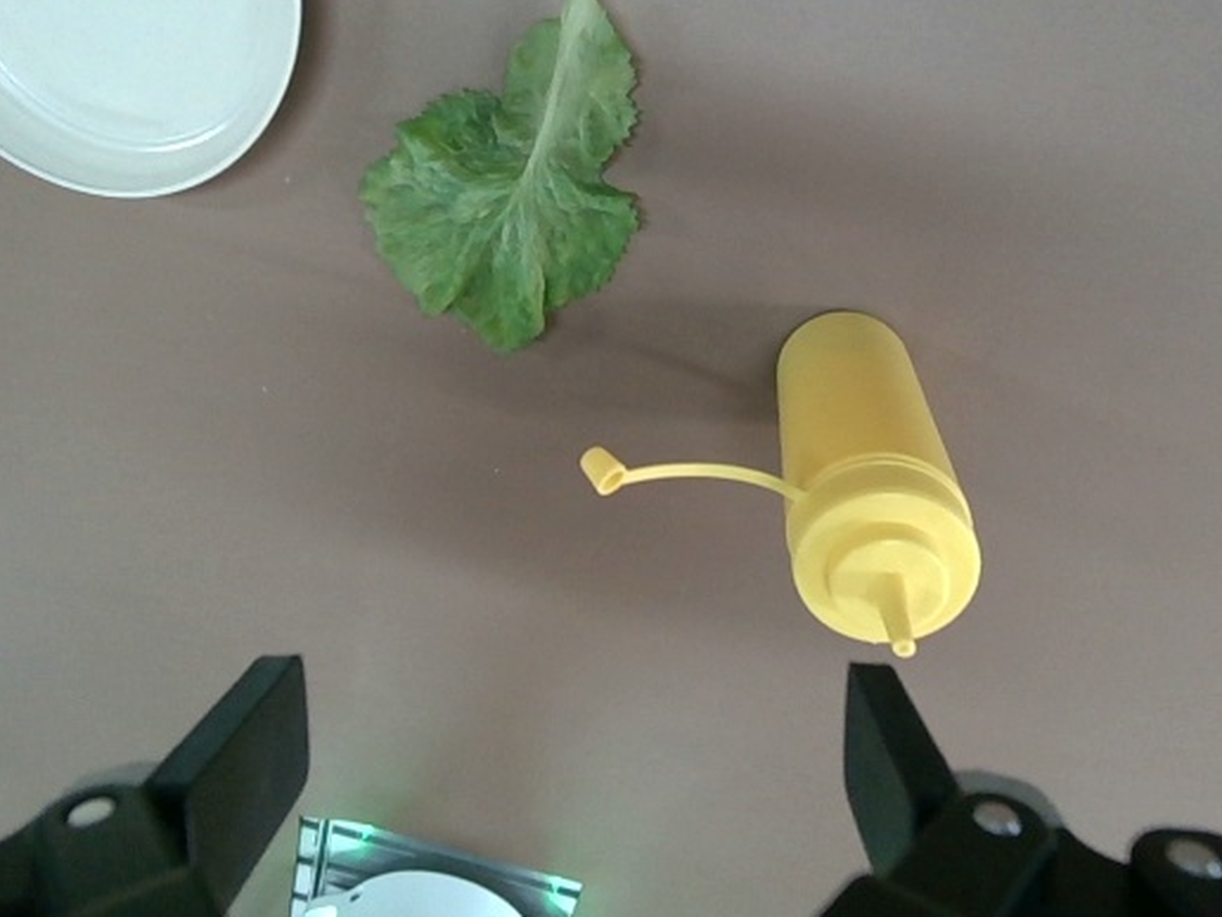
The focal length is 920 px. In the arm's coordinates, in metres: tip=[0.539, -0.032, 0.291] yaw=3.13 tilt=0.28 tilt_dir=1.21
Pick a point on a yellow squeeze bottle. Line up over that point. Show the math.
Yellow squeeze bottle: pixel (884, 550)
Going straight down, the gripper lands at: (675, 248)
Gap right in the picture ≈ 0.071 m
Gap up in the picture ≈ -0.034 m
Picture right, in the arm's axes = (cos(yaw), sin(yaw)) = (cos(3.13), sin(3.13)) = (-1.000, 0.012)
Picture up, in the arm's axes = (-sin(yaw), cos(yaw)) = (-0.012, -1.000)
Move = gap right × picture right + gap up × picture up = 0.071 × (-1.000, 0.012) + (-0.034) × (-0.012, -1.000) = (-0.071, 0.035) m
Target = tip + move = (0.539, -0.032) + (-0.071, 0.035) = (0.468, 0.003) m
Length of the move = √((-0.071)² + 0.035²) = 0.079 m
Lined up already (within 0.02 m)? 0.079 ≥ 0.02, so no
